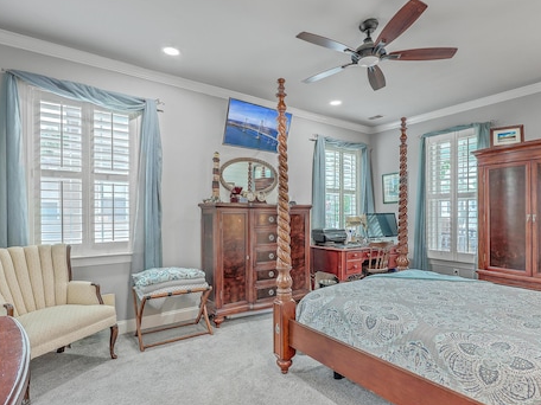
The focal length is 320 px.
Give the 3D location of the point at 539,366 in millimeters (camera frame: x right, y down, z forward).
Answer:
(1102, 675, 1255)

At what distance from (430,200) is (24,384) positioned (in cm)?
517

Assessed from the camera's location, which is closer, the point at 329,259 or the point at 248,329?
the point at 248,329

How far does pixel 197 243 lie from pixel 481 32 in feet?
11.6

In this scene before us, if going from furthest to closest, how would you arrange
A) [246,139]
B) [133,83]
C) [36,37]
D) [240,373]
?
[246,139], [133,83], [36,37], [240,373]

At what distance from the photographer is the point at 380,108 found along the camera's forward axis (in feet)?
15.8

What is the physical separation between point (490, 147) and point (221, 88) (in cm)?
342

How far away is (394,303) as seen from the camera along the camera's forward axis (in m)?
2.05

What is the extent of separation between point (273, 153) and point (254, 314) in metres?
2.24

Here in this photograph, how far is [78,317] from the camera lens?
8.25ft

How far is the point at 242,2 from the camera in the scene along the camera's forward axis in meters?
2.47

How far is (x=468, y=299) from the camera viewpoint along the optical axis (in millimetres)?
2140

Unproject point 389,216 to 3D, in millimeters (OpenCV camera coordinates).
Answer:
(1809, 213, 4796)

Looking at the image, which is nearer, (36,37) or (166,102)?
(36,37)

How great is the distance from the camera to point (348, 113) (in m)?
5.03

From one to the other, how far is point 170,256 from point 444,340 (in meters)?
2.97

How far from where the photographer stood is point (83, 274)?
324 cm

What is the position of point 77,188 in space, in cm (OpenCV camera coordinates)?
(-192, -13, 326)

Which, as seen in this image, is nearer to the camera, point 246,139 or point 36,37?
point 36,37

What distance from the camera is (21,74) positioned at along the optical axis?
9.62 feet

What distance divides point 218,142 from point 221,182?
0.52 m

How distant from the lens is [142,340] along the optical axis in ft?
10.4

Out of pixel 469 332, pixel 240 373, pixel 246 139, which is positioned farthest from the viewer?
pixel 246 139
